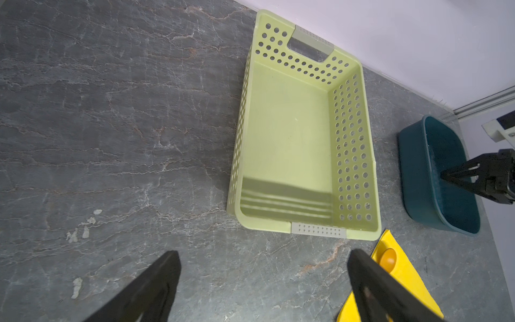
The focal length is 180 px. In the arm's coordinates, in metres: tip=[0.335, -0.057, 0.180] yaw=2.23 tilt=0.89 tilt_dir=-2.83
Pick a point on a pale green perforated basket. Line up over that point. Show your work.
Pale green perforated basket: pixel (303, 187)
Going straight down, the gripper lands at: (209, 243)
Gap right in the picture ≈ 0.151 m
Gap up in the picture ≈ 0.080 m
Picture right, in the arm's axes = (cos(yaw), sin(yaw)) = (cos(2.23), sin(2.23)) = (-0.612, 0.790)
Picture up, in the arm's axes = (-sin(yaw), cos(yaw)) = (-0.790, -0.612)
Move = gap right × picture right + gap up × picture up = 0.151 × (-0.612, 0.790) + 0.080 × (-0.790, -0.612) = (-0.156, 0.070) m
Goal = tip + move = (0.335, -0.057) + (-0.156, 0.070) = (0.179, 0.013) m
Distance to move = √((-0.156)² + 0.070²) = 0.171 m
Already lined up (within 0.02 m)? 0.171 ≥ 0.02, so no
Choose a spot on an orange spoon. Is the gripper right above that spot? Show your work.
Orange spoon: pixel (389, 258)
Going straight down, the gripper lands at: (209, 243)
Gap right in the picture ≈ 0.324 m
Gap up in the picture ≈ -0.033 m
Picture right, in the arm's axes = (cos(yaw), sin(yaw)) = (cos(2.23), sin(2.23)) = (-0.612, 0.790)
Picture up, in the arm's axes = (-sin(yaw), cos(yaw)) = (-0.790, -0.612)
Move = gap right × picture right + gap up × picture up = 0.324 × (-0.612, 0.790) + (-0.033) × (-0.790, -0.612) = (-0.172, 0.276) m
Goal = tip + move = (0.335, -0.057) + (-0.172, 0.276) = (0.163, 0.219) m
Distance to move = √((-0.172)² + 0.276²) = 0.325 m
Lined up (within 0.02 m)? 0.325 ≥ 0.02, so no
